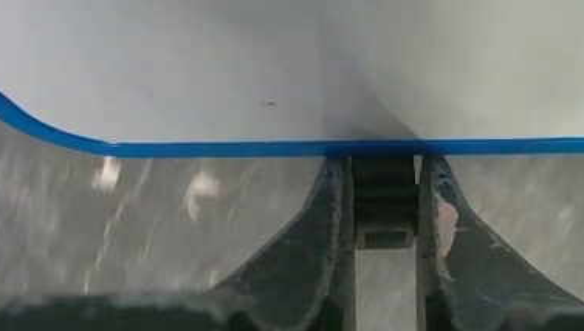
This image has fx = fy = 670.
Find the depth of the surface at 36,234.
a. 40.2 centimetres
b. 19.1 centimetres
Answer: b
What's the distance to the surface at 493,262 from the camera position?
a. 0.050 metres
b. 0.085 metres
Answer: b
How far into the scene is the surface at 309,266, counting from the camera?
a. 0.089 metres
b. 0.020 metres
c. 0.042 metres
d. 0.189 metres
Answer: a
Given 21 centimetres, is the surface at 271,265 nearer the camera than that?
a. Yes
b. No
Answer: a
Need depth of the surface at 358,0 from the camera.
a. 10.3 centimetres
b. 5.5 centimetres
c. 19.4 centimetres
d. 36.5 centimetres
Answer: a
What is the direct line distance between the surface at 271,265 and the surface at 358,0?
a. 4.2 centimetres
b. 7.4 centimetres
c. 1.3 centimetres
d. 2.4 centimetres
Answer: a
